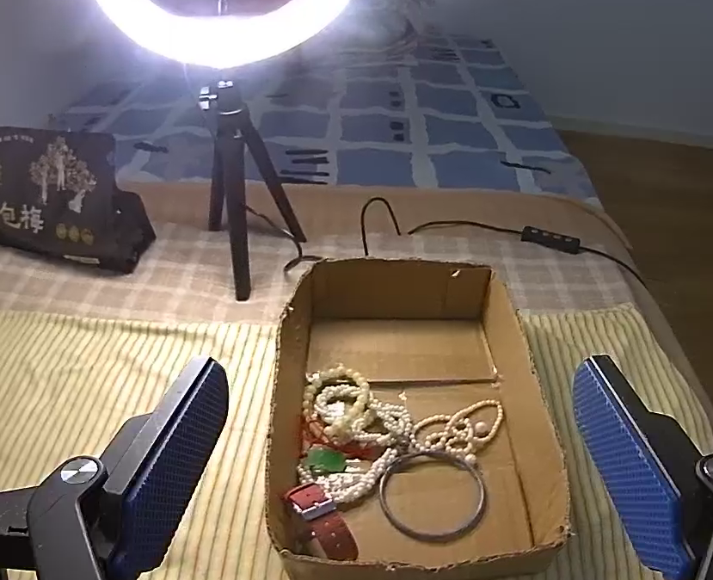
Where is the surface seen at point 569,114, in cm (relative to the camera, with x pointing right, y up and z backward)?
(74.8, 60.4, -167.9)

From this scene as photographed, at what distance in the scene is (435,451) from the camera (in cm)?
36.6

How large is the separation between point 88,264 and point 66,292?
45 millimetres

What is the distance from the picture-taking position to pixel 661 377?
16.16 inches

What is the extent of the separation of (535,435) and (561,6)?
158.3cm

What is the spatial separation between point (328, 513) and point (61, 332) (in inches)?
12.87

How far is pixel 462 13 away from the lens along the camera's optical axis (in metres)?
1.482

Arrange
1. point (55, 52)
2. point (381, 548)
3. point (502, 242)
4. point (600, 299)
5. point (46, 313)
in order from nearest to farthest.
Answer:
point (381, 548) → point (46, 313) → point (600, 299) → point (502, 242) → point (55, 52)

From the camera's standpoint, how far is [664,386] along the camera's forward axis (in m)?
0.403

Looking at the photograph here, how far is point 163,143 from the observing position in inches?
30.92

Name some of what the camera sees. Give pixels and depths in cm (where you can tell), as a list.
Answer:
- small tripod (232, 173): 47.9 cm
- silver bangle (433, 496)
- dark printed bag (55, 200): 49.3 cm
- shallow cardboard box (548, 423): 31.9 cm
- red watch strap (324, 522): 26.8 cm

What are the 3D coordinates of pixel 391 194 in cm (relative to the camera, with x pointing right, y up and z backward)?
(4.4, 12.0, -66.5)

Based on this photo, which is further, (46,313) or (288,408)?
(46,313)

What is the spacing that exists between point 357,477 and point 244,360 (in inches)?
5.70

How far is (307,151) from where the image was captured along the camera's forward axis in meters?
0.789

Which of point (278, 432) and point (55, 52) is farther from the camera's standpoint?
point (55, 52)

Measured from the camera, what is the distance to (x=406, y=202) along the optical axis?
2.125 ft

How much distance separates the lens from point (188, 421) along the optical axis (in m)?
0.101
